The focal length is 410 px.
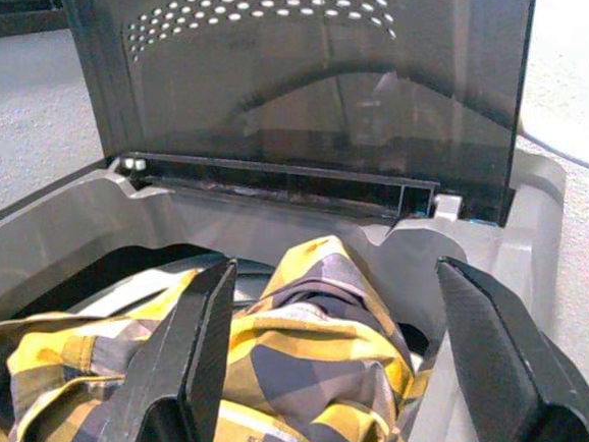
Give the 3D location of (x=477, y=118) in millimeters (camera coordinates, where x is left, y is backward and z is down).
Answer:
(-116, -261, -65)

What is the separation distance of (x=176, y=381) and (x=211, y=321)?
0.017 metres

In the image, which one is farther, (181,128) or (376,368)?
(181,128)

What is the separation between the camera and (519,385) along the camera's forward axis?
0.236 ft

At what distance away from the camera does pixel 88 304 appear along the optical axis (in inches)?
17.97

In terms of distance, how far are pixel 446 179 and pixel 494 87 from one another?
0.219 feet

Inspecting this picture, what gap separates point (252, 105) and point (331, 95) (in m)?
0.082

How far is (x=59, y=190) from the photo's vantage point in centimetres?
43.0

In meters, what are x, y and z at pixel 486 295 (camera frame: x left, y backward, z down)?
(-0.041, -0.089, 0.016)

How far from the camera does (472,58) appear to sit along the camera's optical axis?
0.821 feet

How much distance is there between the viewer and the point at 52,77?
0.552 m

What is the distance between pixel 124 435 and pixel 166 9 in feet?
1.264

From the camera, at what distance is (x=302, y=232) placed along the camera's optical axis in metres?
0.360

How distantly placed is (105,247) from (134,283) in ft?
0.174

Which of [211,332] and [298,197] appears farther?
[298,197]

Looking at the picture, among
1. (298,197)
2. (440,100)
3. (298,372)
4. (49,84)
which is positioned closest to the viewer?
(298,372)

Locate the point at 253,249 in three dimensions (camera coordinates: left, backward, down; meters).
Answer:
(0.041, -0.410, 0.027)

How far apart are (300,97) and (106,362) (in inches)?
9.61

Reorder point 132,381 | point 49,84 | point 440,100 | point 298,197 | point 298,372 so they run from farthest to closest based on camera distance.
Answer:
1. point 49,84
2. point 298,197
3. point 440,100
4. point 298,372
5. point 132,381

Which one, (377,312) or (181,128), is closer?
(377,312)

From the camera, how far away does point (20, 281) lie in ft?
1.301

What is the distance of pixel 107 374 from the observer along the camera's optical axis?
270mm

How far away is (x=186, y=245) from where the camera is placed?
477 millimetres
